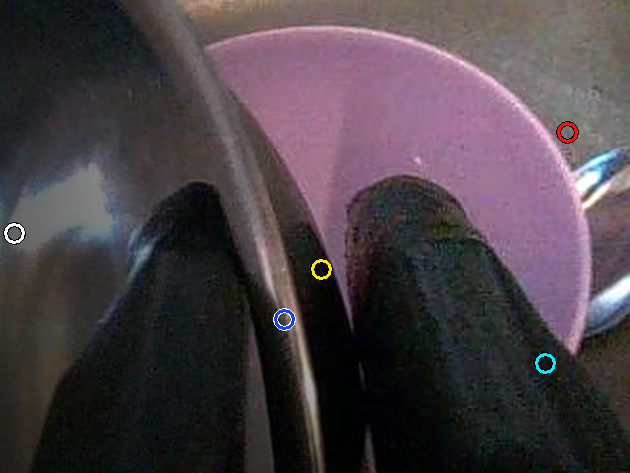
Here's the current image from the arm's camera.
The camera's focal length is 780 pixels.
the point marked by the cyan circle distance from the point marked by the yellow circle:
1 inch.
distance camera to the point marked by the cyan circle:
3 inches.
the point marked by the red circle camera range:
11 inches.
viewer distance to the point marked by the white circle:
7 inches.
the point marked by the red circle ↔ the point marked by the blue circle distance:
9 inches.
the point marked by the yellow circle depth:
3 inches.
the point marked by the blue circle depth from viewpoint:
3 inches.
